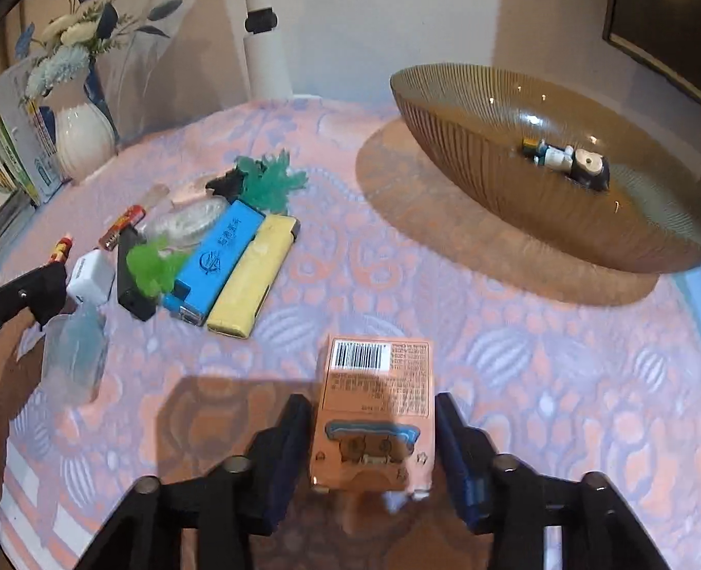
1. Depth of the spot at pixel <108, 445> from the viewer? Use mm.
Roughly 105mm
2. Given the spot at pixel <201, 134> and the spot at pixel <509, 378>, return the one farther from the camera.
The spot at pixel <201, 134>
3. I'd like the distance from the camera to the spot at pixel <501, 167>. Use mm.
Roughly 109mm
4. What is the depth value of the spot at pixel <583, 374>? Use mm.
Roughly 113mm
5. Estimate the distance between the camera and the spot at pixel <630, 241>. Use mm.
Roughly 92mm
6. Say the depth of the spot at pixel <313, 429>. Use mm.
Roughly 105mm
